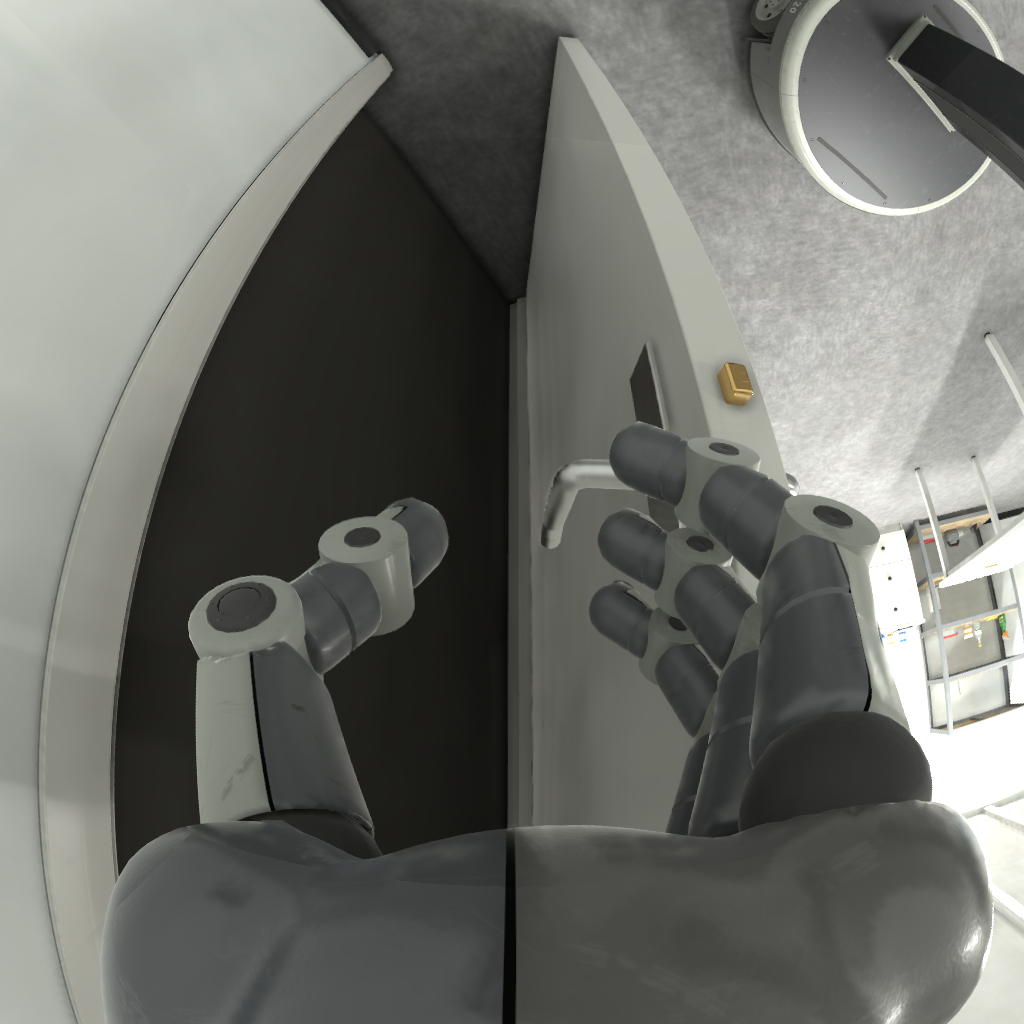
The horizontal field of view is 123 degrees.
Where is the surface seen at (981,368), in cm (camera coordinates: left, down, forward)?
(-214.5, -65.6, 134.9)

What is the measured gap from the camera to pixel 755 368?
5.248 ft

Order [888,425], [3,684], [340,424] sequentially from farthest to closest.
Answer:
[888,425]
[340,424]
[3,684]

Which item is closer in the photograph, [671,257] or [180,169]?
[671,257]

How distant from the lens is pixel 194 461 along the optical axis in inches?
16.33

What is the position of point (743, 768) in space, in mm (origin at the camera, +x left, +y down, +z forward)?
(-40, 45, 68)

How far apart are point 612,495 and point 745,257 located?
121.8cm

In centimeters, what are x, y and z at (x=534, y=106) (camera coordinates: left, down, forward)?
(-5.0, -90.5, 79.3)

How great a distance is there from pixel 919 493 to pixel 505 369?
10.514 feet

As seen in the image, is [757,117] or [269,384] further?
[757,117]

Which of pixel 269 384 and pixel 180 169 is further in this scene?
pixel 269 384

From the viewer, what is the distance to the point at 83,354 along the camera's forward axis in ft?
0.750

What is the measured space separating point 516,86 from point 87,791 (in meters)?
1.269

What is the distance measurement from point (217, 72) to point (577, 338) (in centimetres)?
57.7

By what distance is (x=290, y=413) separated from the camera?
551 mm

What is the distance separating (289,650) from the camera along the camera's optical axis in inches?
3.51

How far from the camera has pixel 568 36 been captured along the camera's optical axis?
2.057 feet

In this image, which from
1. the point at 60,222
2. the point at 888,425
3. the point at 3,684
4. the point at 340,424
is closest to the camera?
the point at 3,684

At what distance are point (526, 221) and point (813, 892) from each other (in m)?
1.342

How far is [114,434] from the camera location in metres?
0.246

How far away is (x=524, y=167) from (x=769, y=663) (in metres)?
1.235

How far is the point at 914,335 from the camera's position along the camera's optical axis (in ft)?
4.233

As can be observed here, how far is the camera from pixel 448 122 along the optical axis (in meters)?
0.828
